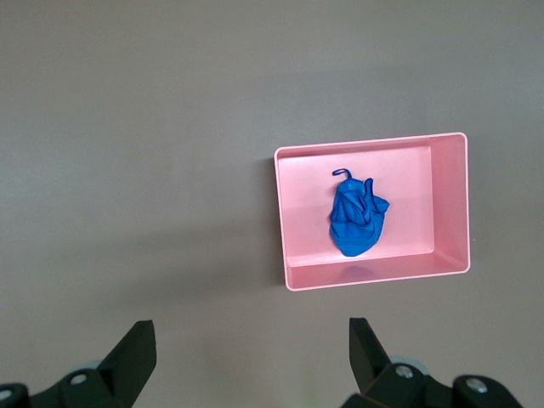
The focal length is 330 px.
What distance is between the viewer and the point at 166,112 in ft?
2.00

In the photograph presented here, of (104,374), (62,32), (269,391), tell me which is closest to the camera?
(104,374)

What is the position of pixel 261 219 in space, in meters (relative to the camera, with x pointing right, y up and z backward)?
(-0.025, -0.028, -0.638)

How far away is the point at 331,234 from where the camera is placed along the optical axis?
632 millimetres

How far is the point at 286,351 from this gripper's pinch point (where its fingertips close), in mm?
563

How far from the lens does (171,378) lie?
0.67 meters

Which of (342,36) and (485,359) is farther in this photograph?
(485,359)

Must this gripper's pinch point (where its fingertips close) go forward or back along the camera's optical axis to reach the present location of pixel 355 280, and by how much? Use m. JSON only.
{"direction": "forward", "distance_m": 0.409}

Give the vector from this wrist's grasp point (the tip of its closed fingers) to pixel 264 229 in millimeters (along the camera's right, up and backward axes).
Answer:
(-7, 14, -477)

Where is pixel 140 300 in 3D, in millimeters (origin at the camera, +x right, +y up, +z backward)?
(-264, -189, -648)

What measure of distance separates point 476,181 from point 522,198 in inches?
4.06

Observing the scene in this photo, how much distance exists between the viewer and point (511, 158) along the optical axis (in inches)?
25.26

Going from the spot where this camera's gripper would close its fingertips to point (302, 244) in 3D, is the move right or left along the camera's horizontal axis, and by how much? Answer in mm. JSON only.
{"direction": "right", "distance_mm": 66}

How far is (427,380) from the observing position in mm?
101

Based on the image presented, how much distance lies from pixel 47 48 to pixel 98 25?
0.10 metres

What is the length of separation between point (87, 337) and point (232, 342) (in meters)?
0.29

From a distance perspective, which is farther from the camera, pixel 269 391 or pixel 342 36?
pixel 269 391

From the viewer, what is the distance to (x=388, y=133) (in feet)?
2.06

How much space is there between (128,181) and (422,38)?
0.61 metres

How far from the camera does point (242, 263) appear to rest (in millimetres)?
647

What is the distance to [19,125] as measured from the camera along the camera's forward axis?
601 millimetres

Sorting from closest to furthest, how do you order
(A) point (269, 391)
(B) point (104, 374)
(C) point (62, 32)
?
(B) point (104, 374) < (C) point (62, 32) < (A) point (269, 391)

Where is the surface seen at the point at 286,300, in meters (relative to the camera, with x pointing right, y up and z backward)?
(0.024, -0.191, -0.660)

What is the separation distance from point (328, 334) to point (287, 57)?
0.55 metres

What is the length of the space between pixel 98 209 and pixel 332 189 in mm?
451

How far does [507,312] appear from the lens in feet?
2.23

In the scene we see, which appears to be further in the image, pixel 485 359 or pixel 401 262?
pixel 485 359
